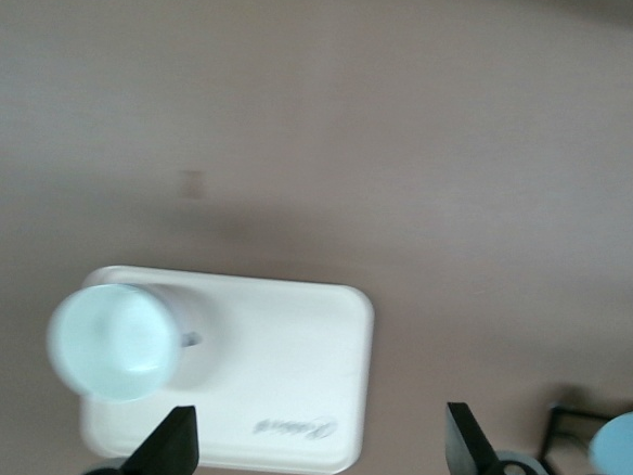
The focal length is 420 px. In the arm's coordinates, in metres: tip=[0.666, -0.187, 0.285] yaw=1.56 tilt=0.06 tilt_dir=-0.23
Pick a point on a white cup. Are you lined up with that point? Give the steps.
White cup: pixel (116, 339)
Where the gripper would land: (344, 270)
Gap right in the picture: about -0.246 m
Gap up in the picture: about -0.070 m
Picture right, in the arm's axes = (cos(yaw), sin(yaw)) = (cos(1.56), sin(1.56)) = (0.011, 1.000)
Picture up, in the arm's axes = (-sin(yaw), cos(yaw)) = (-1.000, 0.011)
Move = gap right * picture right + gap up * picture up = -0.246 * (0.011, 1.000) + (-0.070) * (-1.000, 0.011) = (0.067, -0.247) m
Goal = tip + move = (0.666, -0.187) + (0.067, -0.247) = (0.733, -0.434) m
Length of the move = sqrt(0.067^2 + (-0.247)^2) = 0.256 m
Lined up (within 0.02 m)? 0.256 >= 0.02, so no
